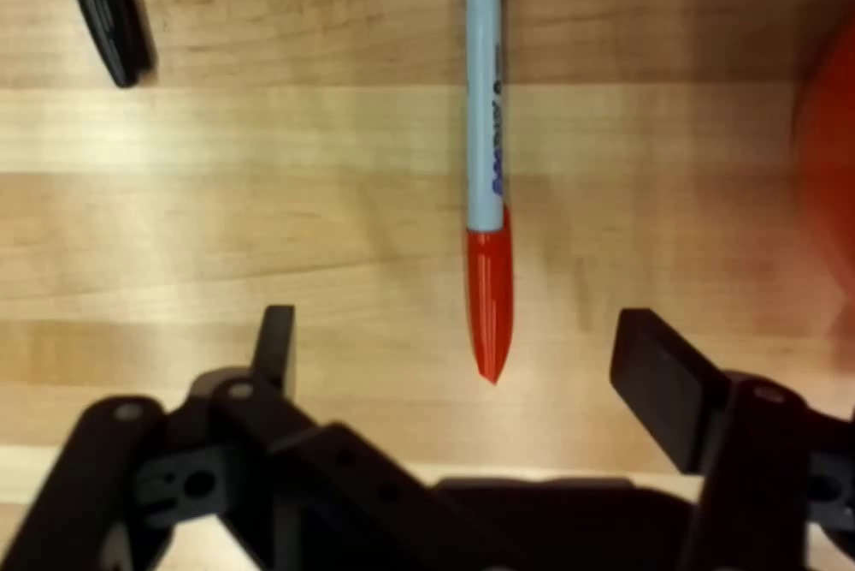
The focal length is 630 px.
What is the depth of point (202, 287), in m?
0.213
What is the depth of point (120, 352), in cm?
22.4
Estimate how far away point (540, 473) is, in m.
0.222
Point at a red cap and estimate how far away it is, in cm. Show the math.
Location: (488, 244)
Edges: (468, 295), (512, 295)
Apparent span = 512 − 468 = 44 px
Physical span ≈ 1.3 cm
Distance from the camera = focal length × physical span / apparent span = 630 × 1.3 / 44 = 18.6 cm
